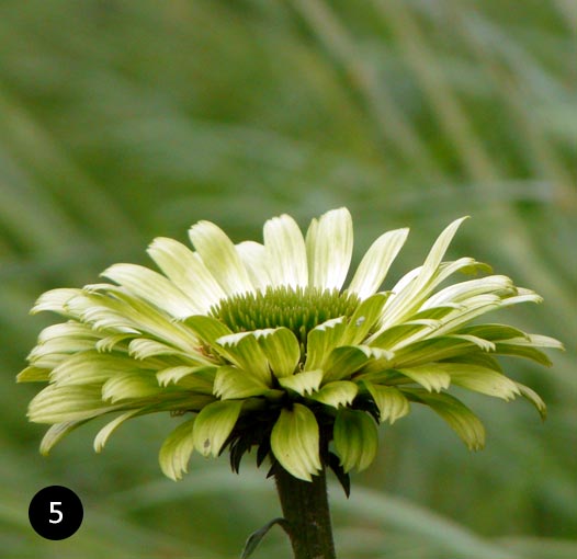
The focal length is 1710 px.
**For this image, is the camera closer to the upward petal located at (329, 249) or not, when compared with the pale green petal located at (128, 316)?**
Nope

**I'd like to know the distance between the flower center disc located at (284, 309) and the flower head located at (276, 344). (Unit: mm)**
36 millimeters

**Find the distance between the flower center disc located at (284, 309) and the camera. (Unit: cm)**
32.0 centimeters

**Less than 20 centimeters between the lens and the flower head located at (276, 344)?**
Nope

